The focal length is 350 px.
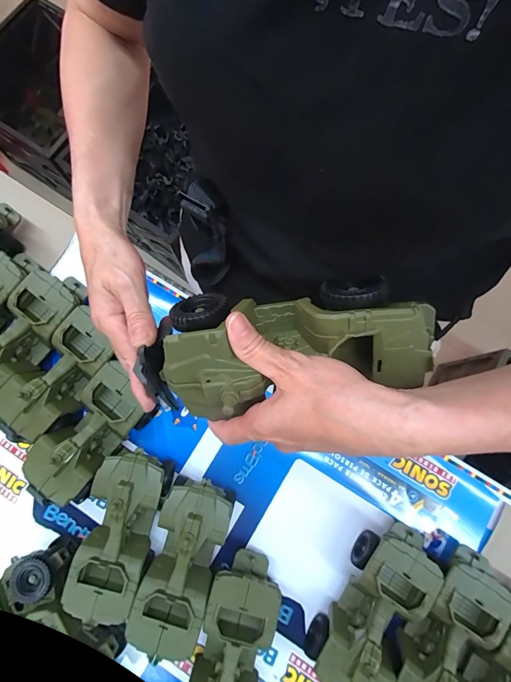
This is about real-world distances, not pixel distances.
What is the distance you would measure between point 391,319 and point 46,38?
1600 mm

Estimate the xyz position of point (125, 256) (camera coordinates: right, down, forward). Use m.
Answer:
(-0.100, -0.065, 0.268)

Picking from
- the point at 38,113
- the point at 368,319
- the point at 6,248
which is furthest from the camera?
the point at 38,113

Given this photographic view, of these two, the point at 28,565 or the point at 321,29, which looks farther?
the point at 28,565

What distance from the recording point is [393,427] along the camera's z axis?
0.18 m

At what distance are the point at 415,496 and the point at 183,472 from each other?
313mm

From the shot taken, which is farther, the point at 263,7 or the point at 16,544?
the point at 16,544

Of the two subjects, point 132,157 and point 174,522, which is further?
point 174,522

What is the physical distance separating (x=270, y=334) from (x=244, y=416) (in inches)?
2.64

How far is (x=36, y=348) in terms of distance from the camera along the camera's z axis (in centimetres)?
47.9

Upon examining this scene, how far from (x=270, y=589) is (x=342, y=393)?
1.039 ft

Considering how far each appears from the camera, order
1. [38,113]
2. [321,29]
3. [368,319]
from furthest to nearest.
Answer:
[38,113] → [368,319] → [321,29]

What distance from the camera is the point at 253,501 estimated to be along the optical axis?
0.47m

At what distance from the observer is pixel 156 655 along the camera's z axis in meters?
0.37

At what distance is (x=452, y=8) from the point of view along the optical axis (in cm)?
11.4

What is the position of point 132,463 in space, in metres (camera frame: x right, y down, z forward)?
(-0.145, 0.144, 0.411)

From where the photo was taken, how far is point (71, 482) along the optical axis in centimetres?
40.6

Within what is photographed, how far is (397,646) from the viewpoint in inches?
15.52

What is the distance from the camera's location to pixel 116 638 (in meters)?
0.40

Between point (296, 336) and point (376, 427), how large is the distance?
98 millimetres

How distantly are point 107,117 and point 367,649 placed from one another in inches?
22.67

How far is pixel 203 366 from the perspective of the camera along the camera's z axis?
0.24 meters

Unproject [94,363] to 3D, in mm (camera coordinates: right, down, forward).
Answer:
(-201, 28, 434)
